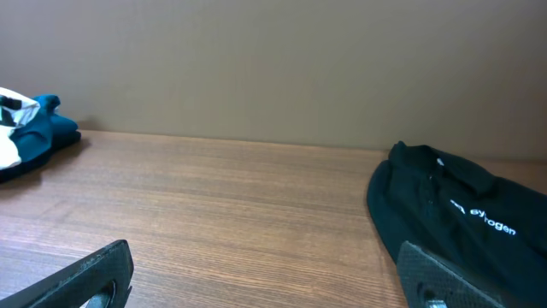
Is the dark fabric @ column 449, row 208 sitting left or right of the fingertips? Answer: Right.
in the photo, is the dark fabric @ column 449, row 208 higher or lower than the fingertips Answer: Higher.
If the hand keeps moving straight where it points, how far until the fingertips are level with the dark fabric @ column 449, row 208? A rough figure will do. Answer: 0.26 meters.
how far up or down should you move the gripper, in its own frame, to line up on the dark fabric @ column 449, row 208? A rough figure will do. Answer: 0.17 meters down.
